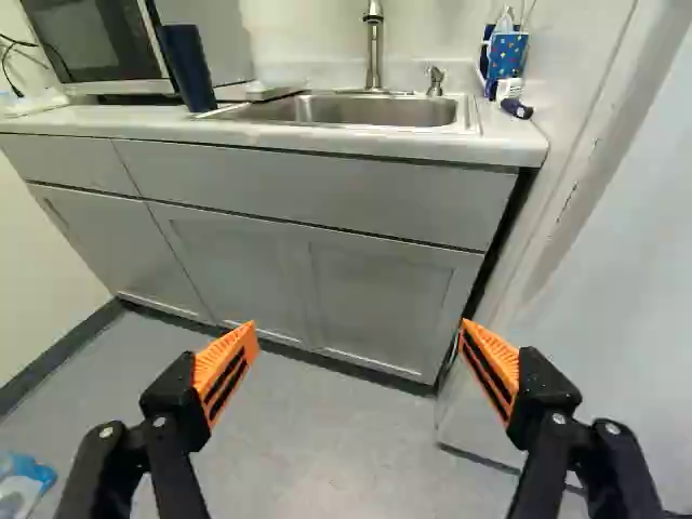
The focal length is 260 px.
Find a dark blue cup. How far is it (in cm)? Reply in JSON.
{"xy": [186, 66], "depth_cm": 55.0}
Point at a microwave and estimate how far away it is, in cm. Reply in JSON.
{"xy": [94, 42], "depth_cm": 64.6}
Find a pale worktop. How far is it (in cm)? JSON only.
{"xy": [323, 138], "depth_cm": 45.5}
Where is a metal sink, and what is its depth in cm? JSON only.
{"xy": [357, 109], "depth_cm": 81.1}
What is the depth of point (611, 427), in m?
0.099
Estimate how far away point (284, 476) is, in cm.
69.8
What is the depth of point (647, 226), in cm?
27.6
